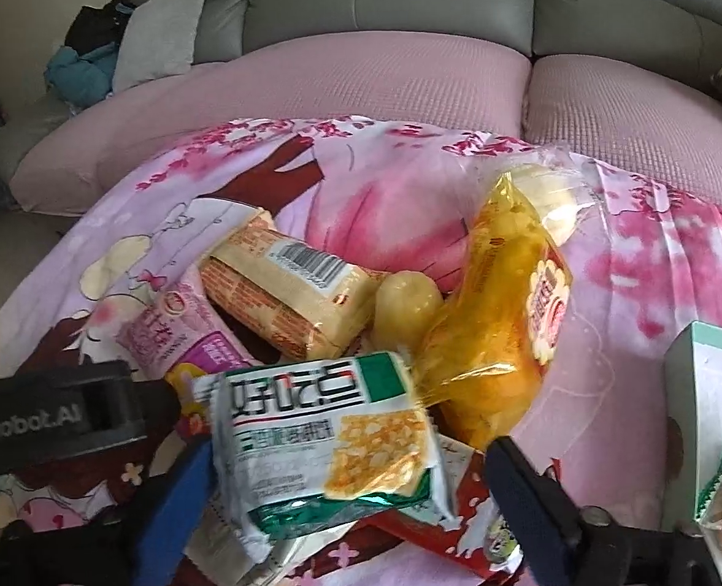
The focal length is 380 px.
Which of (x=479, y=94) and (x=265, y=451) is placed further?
(x=479, y=94)

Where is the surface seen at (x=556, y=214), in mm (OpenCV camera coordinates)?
(106, -45, 182)

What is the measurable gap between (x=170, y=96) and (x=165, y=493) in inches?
31.94

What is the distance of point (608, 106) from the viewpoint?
0.358 metres

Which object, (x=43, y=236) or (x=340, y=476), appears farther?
(x=43, y=236)

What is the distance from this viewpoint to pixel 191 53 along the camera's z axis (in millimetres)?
884

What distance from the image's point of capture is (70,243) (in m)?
0.283

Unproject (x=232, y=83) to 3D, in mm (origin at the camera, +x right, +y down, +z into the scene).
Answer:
(-223, -383, 574)

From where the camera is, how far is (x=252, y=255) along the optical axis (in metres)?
0.182

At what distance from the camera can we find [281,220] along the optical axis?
237 millimetres

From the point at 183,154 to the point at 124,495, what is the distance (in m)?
0.337

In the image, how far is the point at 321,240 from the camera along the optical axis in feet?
0.736

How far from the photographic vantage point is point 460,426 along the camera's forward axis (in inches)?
4.95

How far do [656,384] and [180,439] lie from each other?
0.770 ft

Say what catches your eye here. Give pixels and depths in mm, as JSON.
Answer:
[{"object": "yellow bag", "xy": [502, 330], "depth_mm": 116}, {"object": "red pack", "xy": [465, 532], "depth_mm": 98}, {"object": "green-and-white cracker pack", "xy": [337, 447], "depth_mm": 98}]

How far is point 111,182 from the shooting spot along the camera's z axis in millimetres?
615

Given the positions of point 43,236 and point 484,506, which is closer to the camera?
point 484,506

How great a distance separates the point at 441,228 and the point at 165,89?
2.976 ft
